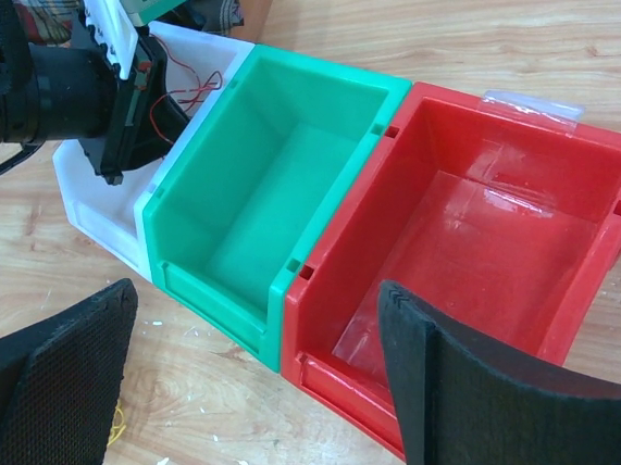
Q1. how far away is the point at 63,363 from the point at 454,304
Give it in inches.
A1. 9.3 inches

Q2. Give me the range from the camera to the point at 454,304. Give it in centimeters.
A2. 28.6 centimeters

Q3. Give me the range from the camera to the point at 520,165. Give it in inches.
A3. 10.5 inches

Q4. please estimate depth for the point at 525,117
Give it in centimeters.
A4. 23.4 centimeters

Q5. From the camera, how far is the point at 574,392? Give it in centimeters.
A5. 6.4 centimeters

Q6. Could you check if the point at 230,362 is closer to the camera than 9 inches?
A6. nope

